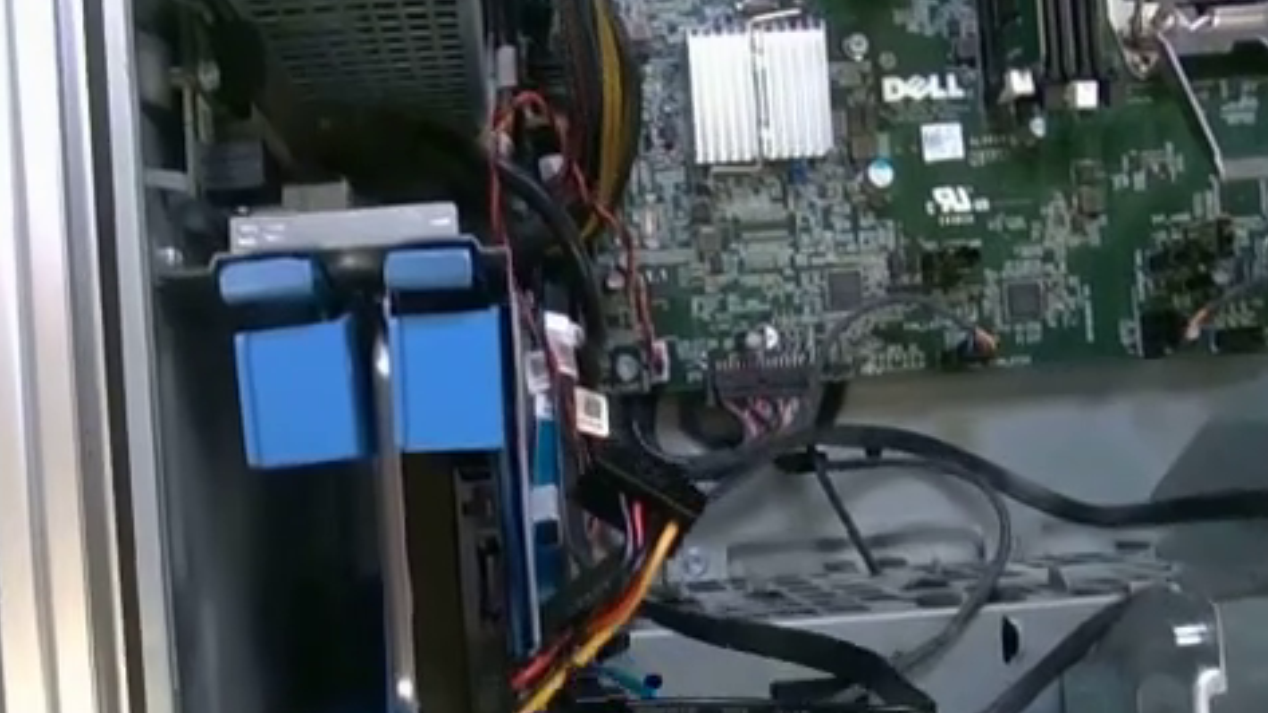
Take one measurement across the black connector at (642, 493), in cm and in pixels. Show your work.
True size ~ 2.3 cm
Endpoints: (587, 466), (695, 520)
Size in pixels = sqrt((695 - 587)**2 + (520 - 466)**2) = 121 px
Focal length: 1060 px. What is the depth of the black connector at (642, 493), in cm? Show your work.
Depth = focal length * true size / size in pixels = 1060 * 2.3 / 121 = 20.1 cm
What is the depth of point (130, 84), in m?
0.194
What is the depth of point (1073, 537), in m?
0.335
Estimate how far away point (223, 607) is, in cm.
24.4
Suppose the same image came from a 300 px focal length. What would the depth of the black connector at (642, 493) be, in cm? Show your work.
Depth = focal length * true size / size in pixels = 300 * 2.3 / 121 = 5.7 cm
